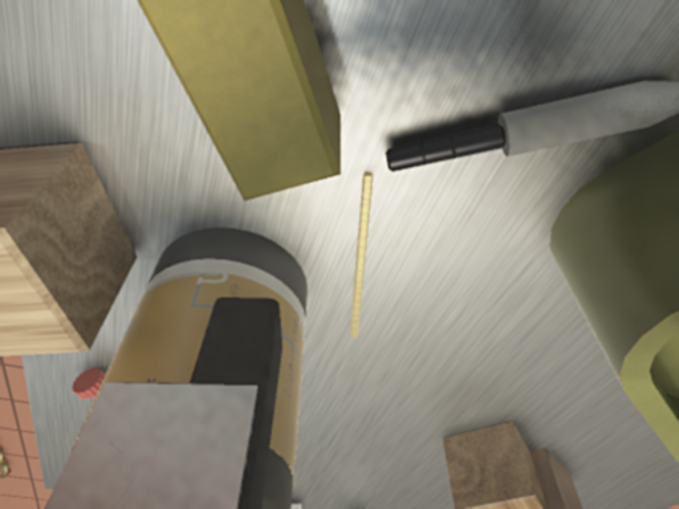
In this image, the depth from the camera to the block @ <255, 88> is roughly 8 centimetres.
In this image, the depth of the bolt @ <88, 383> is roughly 18 centimetres.
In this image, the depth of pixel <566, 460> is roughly 24 centimetres.
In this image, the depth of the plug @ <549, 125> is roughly 11 centimetres.
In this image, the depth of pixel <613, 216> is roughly 12 centimetres.
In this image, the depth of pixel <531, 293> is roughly 16 centimetres.
